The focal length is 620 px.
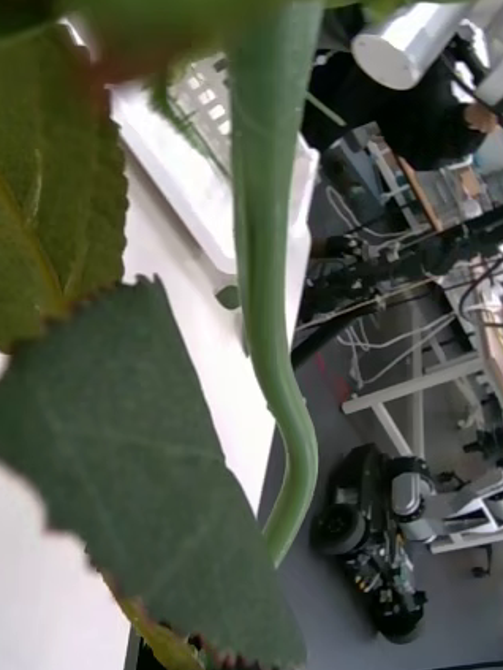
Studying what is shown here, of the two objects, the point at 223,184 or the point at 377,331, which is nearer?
the point at 223,184

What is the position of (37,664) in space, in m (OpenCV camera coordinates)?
(-0.126, 0.193, 0.364)

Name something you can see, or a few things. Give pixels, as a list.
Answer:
- green stem (274,271)

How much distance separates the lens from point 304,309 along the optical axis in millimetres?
1074

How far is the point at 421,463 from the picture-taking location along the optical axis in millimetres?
2605

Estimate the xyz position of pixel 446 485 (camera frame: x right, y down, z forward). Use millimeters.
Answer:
(1144, 881, 3771)

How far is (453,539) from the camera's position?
3299 millimetres

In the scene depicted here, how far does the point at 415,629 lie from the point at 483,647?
4.529 ft

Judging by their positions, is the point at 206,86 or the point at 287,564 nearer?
the point at 206,86

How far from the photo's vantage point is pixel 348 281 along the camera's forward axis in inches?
41.23

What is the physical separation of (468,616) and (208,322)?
3.338m

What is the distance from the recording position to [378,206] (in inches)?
167.89

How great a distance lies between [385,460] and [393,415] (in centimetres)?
68.9

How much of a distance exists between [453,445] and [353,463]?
2.041 metres

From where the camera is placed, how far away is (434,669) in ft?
8.614

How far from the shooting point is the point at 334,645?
2149 mm

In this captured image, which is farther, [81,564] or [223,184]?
[223,184]

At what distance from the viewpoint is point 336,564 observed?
2364 millimetres
